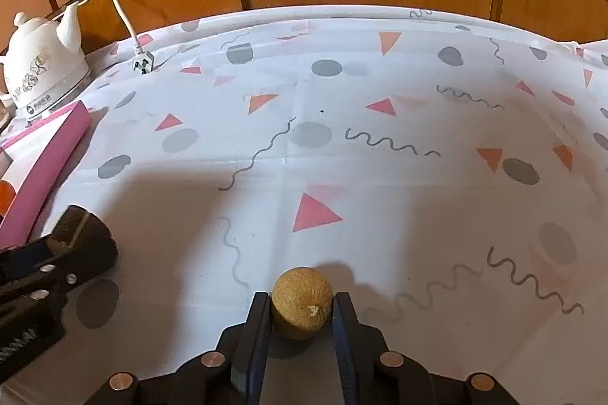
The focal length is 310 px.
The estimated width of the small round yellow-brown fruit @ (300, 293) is two centimetres.
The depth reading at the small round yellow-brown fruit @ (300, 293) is eleven centimetres.
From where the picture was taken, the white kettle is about thirty-two centimetres away.
